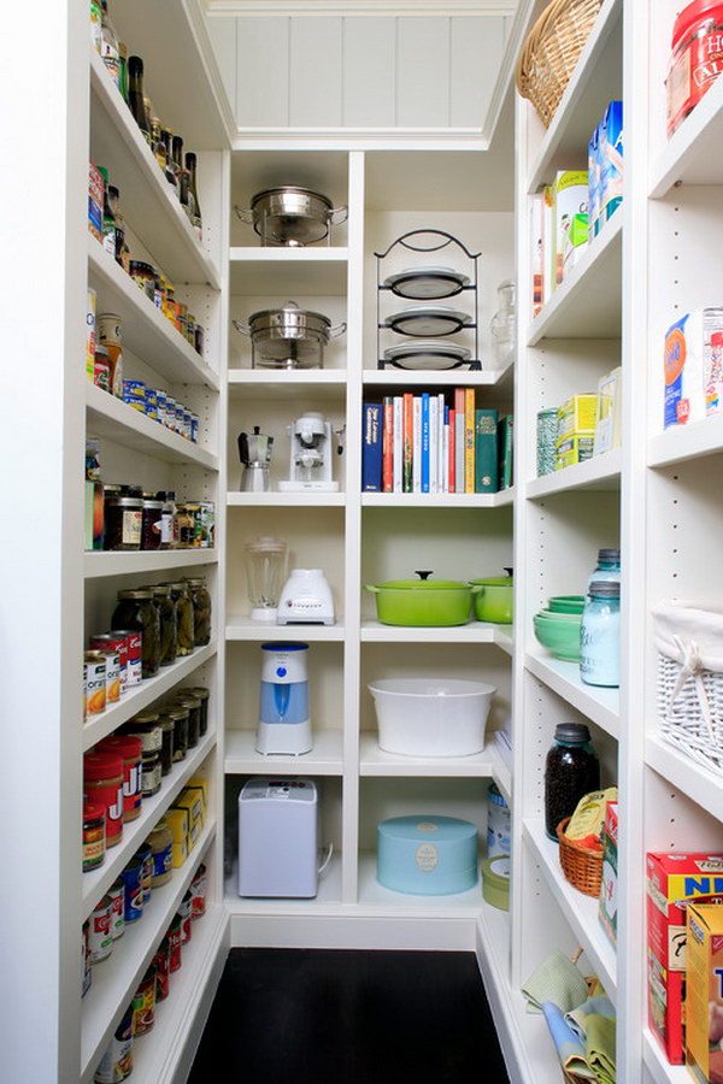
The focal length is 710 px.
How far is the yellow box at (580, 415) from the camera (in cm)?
131.2
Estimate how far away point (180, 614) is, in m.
1.813
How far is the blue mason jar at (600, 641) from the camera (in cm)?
116.5
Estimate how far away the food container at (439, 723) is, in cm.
213.5
